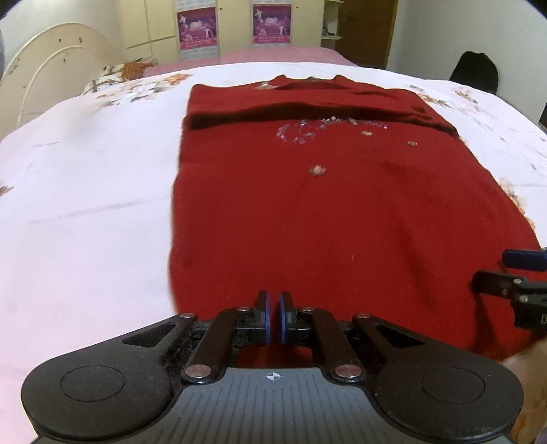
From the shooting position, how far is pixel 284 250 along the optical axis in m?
0.179

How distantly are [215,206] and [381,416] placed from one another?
18.7cm

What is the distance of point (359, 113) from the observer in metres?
0.321

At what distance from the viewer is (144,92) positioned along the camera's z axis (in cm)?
43.5

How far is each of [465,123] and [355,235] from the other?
1.576 ft

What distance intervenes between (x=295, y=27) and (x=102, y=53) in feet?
6.078

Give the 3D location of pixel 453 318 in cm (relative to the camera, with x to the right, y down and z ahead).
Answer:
(12.3, 5.5, 14.1)

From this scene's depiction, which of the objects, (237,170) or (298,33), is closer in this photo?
(237,170)

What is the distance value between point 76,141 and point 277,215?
0.390 metres

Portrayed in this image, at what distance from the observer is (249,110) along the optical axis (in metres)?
0.296

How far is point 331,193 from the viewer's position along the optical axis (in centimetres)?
21.7

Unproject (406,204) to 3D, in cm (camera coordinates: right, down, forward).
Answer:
(12.0, -3.2, 21.3)

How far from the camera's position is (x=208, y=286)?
157 mm

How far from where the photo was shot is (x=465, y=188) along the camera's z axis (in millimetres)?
238

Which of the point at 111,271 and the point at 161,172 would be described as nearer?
the point at 111,271

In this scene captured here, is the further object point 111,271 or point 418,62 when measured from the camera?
point 418,62

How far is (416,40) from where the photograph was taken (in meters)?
2.116

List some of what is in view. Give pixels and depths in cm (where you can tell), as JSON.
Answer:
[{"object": "dark red knit garment", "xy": [307, 205], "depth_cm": 20.7}, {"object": "white floral sheet", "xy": [85, 205], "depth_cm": 21.8}, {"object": "dark chair", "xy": [475, 72]}]
